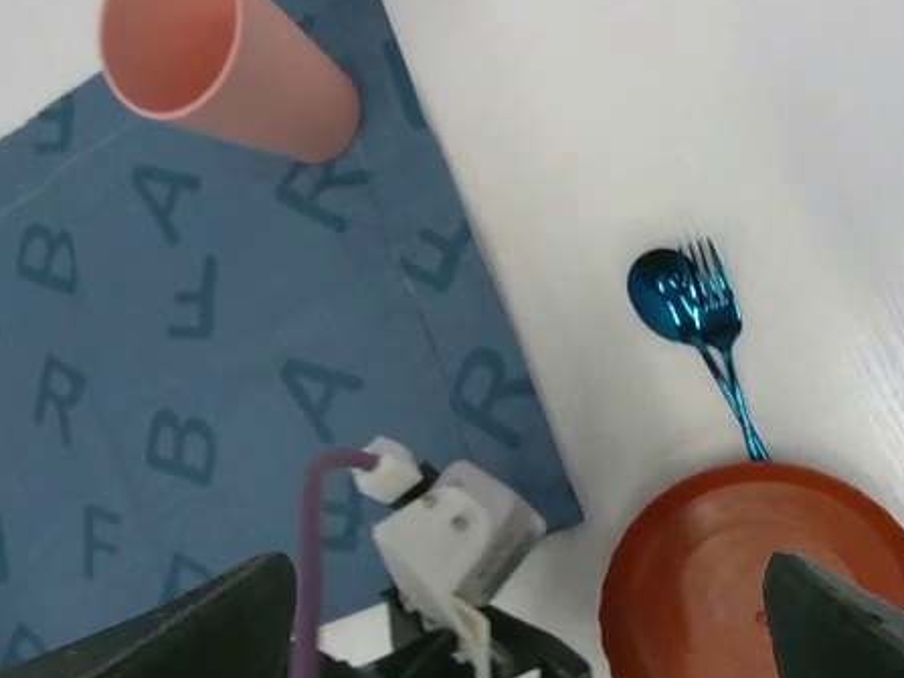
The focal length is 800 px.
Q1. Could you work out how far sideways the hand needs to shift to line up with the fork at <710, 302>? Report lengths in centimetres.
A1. 9.3 centimetres right

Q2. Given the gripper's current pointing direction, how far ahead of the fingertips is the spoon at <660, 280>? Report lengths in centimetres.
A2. Around 25.9 centimetres

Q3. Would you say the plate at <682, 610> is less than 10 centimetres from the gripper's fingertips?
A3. No

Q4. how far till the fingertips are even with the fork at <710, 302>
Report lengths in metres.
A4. Around 0.252 metres

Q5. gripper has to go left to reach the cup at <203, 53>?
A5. Yes

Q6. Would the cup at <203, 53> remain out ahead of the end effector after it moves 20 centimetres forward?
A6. Yes

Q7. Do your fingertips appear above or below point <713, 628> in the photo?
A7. Above

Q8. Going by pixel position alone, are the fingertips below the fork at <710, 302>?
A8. Yes

